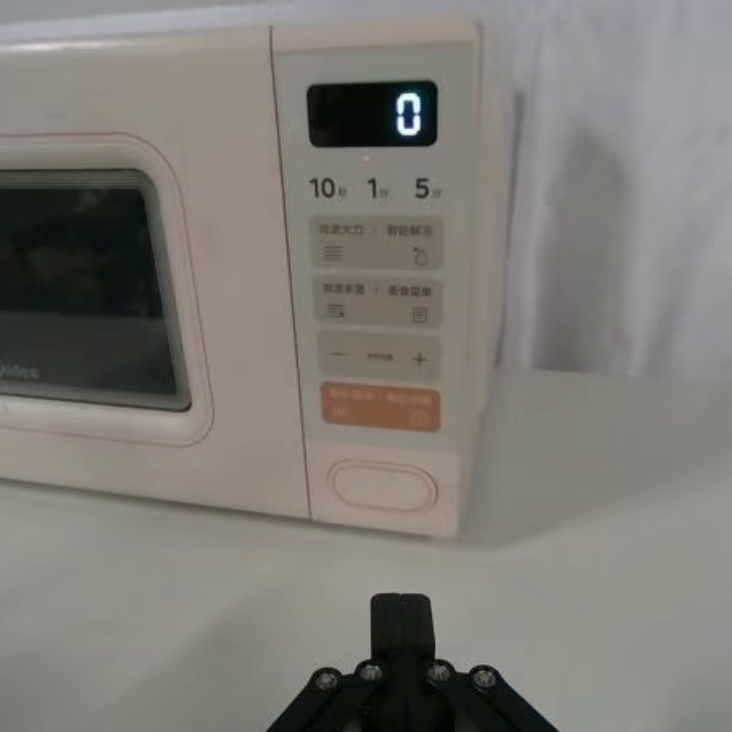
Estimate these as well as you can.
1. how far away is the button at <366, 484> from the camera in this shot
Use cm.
Somewhere near 32.8 cm.
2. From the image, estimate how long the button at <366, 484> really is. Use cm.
I make the button at <366, 484> about 5.5 cm.
